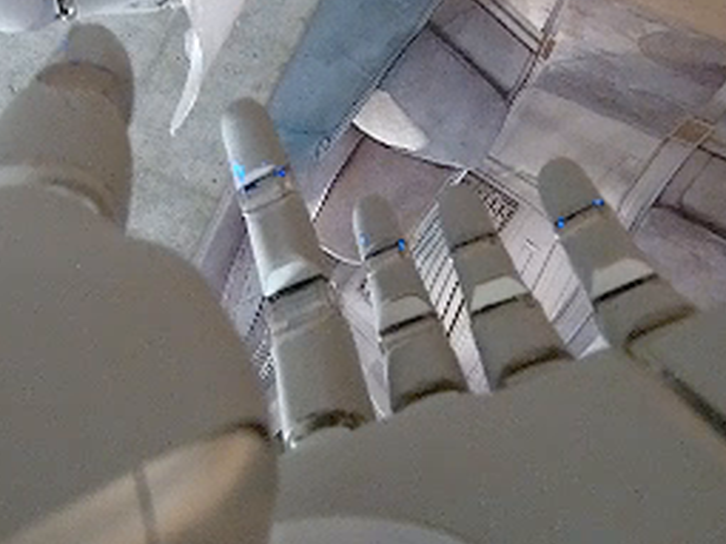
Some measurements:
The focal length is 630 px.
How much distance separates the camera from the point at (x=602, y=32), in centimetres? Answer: 63.4 centimetres
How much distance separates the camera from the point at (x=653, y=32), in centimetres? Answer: 60.4 centimetres
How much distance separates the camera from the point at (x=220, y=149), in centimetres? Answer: 102.6 centimetres
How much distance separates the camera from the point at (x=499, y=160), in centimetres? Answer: 68.9 centimetres
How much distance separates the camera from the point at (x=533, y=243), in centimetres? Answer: 62.4 centimetres
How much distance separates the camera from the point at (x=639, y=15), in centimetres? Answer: 61.2 centimetres
